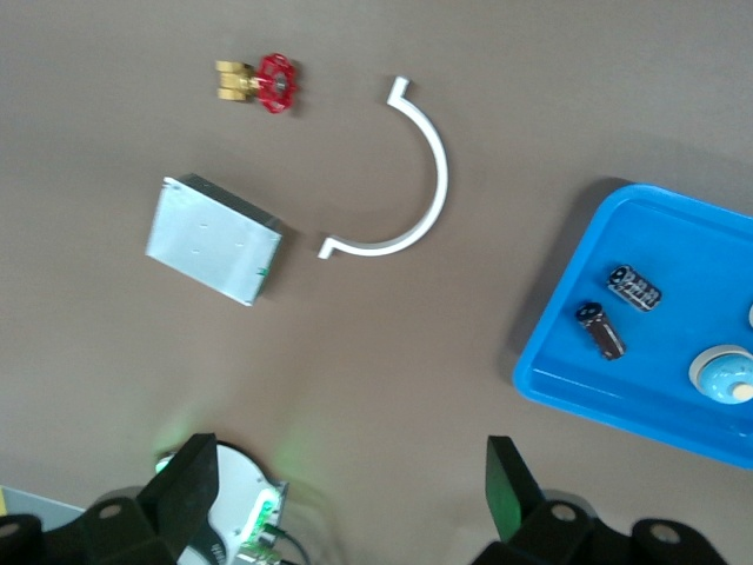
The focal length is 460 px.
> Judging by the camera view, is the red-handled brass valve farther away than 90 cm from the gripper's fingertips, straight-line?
No
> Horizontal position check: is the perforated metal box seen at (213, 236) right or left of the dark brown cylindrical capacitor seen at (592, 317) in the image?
left
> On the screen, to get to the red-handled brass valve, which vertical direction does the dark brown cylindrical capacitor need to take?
up
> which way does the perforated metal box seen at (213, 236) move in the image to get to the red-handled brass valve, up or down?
up
